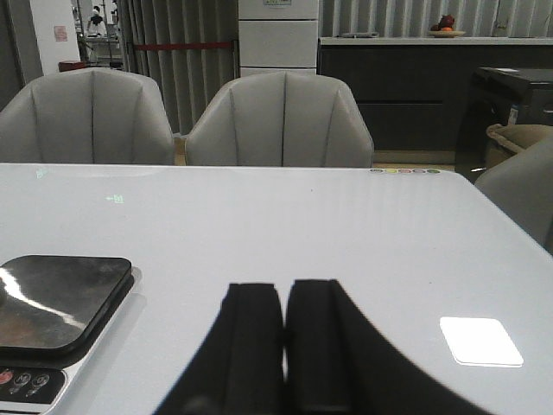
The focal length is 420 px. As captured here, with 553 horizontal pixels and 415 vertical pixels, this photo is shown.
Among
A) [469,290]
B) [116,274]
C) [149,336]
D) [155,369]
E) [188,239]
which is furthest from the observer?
[188,239]

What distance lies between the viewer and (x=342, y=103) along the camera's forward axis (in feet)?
3.644

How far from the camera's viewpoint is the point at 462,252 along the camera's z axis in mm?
561

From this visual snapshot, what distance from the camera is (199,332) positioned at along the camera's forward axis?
409 millimetres

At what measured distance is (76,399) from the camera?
33.5cm

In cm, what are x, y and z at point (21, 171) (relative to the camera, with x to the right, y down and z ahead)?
(-51.1, -5.2, 86.7)

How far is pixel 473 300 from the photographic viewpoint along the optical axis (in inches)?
18.24

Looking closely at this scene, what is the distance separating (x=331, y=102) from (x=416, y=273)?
2.320 ft

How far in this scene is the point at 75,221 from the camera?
648mm

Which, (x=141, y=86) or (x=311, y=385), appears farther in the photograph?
(x=141, y=86)

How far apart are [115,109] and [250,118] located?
1.219 feet

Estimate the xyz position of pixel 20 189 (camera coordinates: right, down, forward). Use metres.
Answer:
(-0.457, -0.014, 0.774)

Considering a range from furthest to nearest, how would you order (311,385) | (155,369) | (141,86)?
(141,86) > (155,369) > (311,385)

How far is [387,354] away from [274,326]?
0.087 ft

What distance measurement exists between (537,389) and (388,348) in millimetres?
350

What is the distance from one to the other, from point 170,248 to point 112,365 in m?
0.214

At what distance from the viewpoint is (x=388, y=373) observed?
0.078 metres

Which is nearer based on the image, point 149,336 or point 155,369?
point 155,369

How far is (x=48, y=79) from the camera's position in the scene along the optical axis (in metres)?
1.174

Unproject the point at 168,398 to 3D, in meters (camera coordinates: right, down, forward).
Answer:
(-0.018, 0.035, 0.074)

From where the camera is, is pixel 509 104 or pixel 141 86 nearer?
pixel 141 86

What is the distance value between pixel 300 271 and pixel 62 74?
1.016m

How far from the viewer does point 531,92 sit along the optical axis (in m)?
1.650
